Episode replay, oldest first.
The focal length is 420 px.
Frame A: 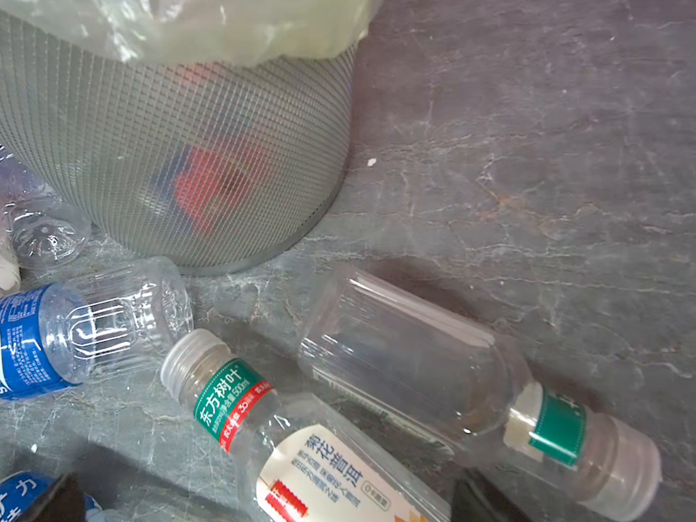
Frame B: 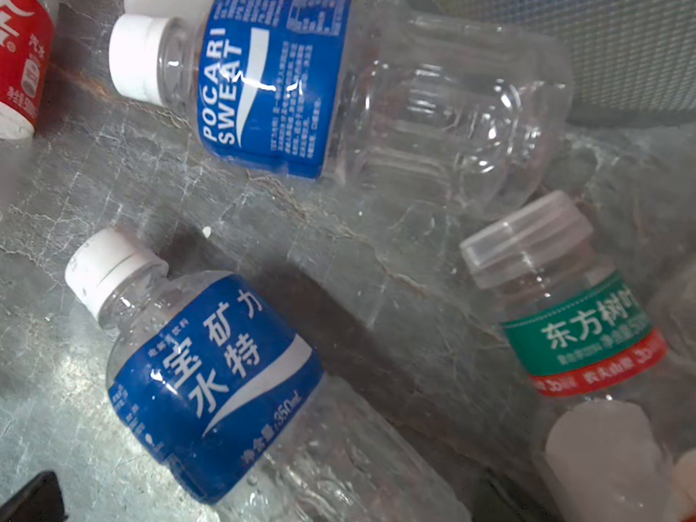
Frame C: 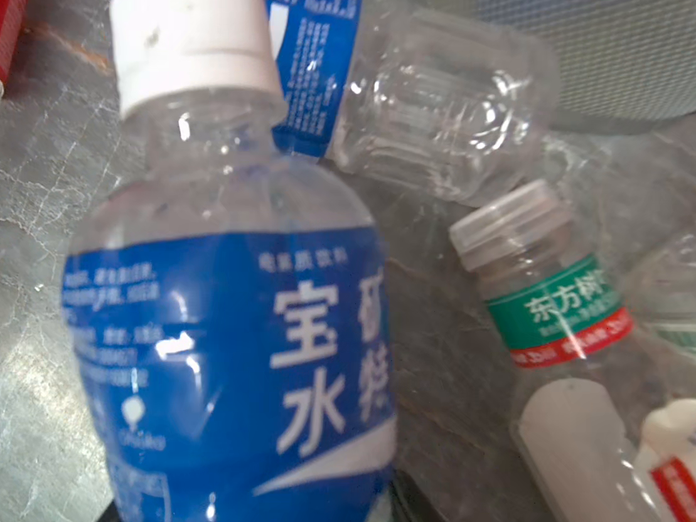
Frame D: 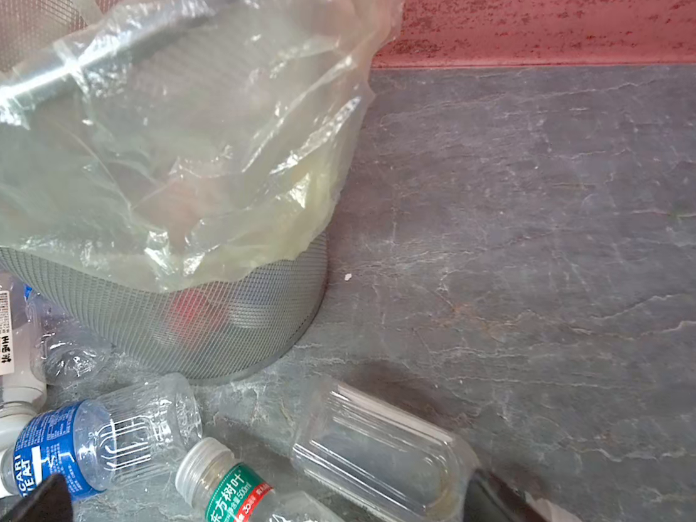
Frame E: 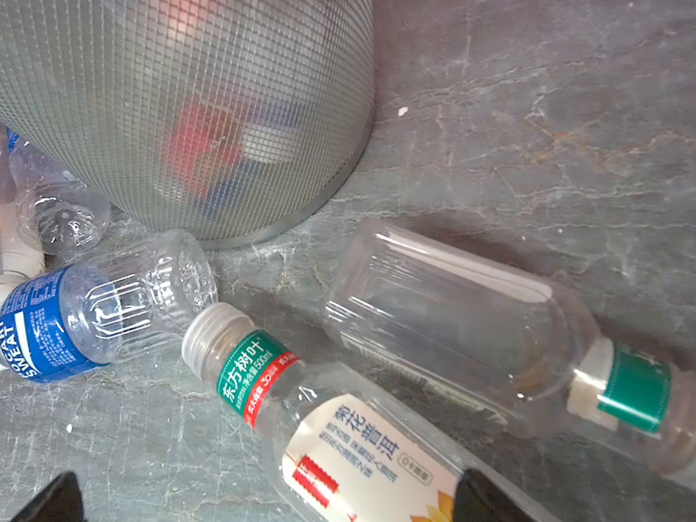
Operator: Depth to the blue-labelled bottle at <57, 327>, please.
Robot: 20.9 centimeters
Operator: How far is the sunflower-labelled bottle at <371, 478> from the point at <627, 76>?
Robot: 26.8 centimeters
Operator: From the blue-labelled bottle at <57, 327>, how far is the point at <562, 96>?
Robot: 32.8 centimeters
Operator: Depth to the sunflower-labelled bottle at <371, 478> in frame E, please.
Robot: 16.8 centimeters
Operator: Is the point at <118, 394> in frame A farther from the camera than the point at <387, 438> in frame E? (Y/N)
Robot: Y
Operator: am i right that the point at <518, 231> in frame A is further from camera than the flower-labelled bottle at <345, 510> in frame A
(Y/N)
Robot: Y
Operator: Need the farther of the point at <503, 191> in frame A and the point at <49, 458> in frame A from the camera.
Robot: the point at <503, 191> in frame A
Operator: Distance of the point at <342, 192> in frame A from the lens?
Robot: 32.2 centimeters
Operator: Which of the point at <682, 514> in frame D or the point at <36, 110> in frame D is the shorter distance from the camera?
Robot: the point at <36, 110> in frame D
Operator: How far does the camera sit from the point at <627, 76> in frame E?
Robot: 29.1 centimeters
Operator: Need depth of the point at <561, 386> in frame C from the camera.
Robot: 16.9 centimeters
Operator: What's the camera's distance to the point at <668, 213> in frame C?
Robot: 24.0 centimeters
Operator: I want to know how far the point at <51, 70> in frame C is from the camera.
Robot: 17.8 centimeters
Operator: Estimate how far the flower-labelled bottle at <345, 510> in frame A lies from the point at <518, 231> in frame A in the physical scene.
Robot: 20.4 centimeters
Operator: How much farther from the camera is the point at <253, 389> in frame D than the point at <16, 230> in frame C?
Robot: 17.6 centimeters
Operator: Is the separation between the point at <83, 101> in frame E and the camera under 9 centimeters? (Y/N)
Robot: N
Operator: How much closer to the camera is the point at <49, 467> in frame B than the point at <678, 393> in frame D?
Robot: 17.5 centimeters
